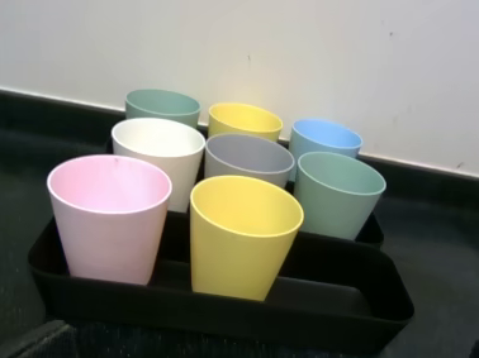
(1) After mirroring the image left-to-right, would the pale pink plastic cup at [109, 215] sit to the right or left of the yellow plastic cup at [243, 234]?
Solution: right
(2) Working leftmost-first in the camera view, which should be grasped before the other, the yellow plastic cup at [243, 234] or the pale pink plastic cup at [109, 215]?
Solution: the pale pink plastic cup
